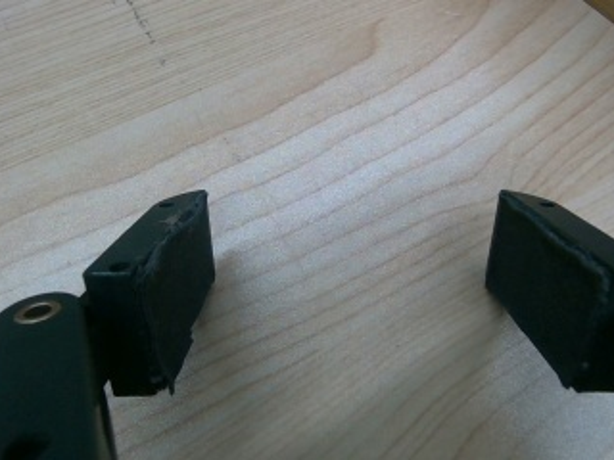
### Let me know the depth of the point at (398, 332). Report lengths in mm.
Estimated at 97 mm.

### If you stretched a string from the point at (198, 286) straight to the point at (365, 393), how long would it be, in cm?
The distance is about 4.3 cm.

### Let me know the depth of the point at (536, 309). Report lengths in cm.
The point at (536, 309) sits about 7.4 cm away.

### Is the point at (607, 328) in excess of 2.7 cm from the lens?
yes

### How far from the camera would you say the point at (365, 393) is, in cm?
It's about 9.1 cm away.

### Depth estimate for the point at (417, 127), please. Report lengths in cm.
12.3 cm or so.

